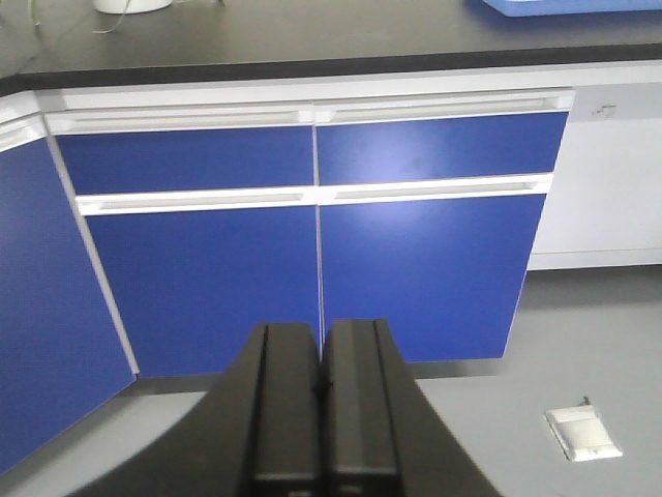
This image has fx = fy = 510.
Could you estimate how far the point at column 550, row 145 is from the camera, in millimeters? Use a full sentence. In this image, the depth of the point at column 550, row 145 is roughly 812mm.
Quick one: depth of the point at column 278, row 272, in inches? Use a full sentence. The point at column 278, row 272 sits 36.8in from the camera.
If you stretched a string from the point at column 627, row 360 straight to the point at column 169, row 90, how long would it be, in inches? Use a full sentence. The distance from the point at column 627, row 360 to the point at column 169, row 90 is 45.1in.
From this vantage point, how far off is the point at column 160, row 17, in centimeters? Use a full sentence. The point at column 160, row 17 has a depth from the camera of 88.6cm.
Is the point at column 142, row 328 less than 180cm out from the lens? Yes.
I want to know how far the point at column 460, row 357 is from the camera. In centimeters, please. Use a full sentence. Measured from the camera, the point at column 460, row 357 is 110.3cm away.
